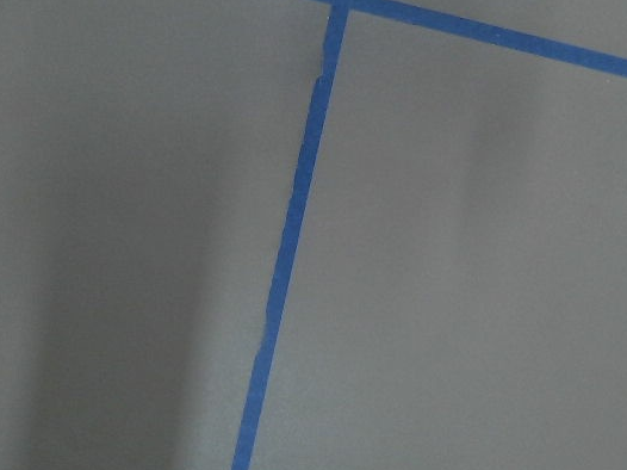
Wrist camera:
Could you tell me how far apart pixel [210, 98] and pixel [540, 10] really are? About 19.0 centimetres
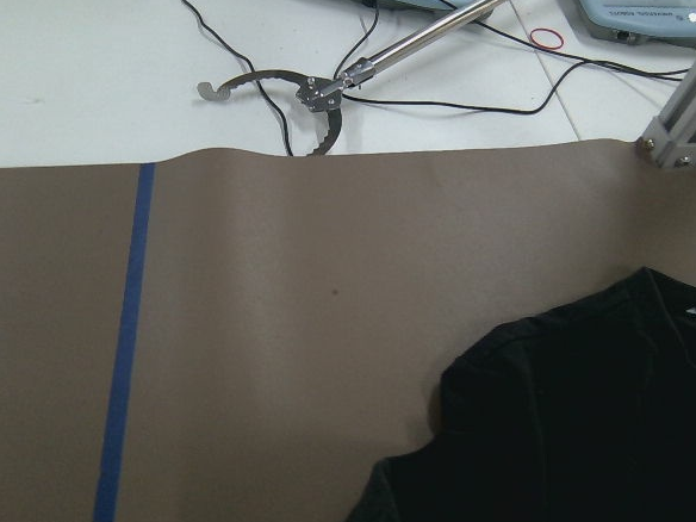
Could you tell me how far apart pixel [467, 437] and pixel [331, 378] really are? About 7.8 centimetres
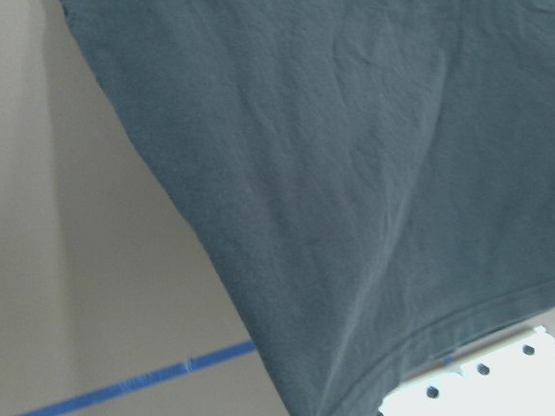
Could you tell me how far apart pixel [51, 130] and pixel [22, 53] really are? About 5.7 centimetres
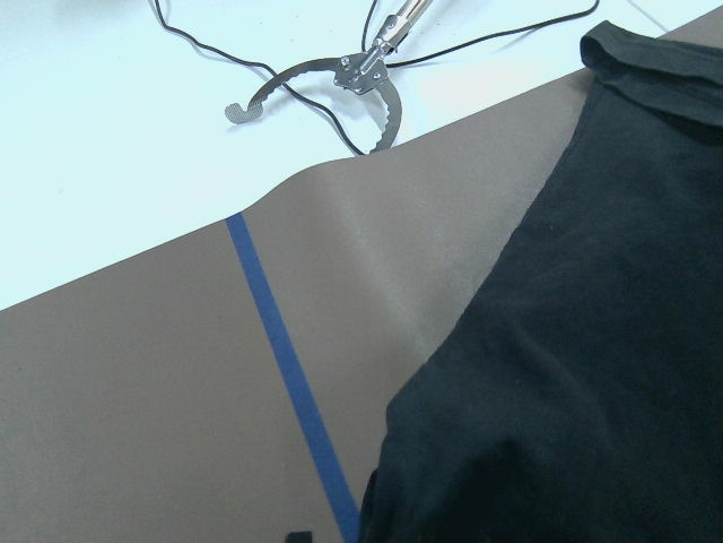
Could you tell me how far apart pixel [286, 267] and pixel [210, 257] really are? About 4.4 centimetres
